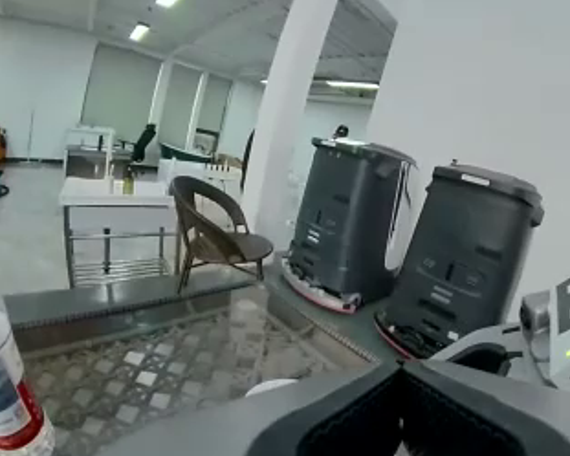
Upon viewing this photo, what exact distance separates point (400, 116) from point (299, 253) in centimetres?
138.4

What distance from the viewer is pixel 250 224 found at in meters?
2.013

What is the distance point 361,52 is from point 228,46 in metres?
2.532

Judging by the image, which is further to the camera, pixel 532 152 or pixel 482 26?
pixel 482 26

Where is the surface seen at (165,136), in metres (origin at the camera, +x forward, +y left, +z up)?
(6.351, 2.735, 1.985)

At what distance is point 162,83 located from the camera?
19.164 feet

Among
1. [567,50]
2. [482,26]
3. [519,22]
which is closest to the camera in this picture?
[567,50]

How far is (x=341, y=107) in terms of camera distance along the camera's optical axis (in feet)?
18.561

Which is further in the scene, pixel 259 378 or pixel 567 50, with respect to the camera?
pixel 567 50

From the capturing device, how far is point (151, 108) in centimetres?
592.5

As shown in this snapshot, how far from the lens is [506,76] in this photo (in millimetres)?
1337

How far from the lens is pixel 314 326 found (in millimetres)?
459

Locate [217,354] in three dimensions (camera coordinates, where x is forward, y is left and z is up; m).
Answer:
(0.385, 0.101, -0.171)

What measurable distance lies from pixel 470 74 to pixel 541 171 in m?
0.920

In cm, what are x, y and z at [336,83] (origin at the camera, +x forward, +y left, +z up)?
(461.0, -76.9, 258.6)

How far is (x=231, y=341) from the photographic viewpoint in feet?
1.354

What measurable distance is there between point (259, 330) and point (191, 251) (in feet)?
3.189

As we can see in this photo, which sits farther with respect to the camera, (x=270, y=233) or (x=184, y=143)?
(x=184, y=143)

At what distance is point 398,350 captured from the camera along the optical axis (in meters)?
1.275

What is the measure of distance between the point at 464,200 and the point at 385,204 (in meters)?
0.573

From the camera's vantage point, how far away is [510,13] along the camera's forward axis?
1256 mm

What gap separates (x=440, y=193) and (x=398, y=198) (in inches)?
19.02

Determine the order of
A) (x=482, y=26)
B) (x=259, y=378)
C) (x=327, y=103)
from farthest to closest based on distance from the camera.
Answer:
(x=327, y=103) > (x=482, y=26) > (x=259, y=378)
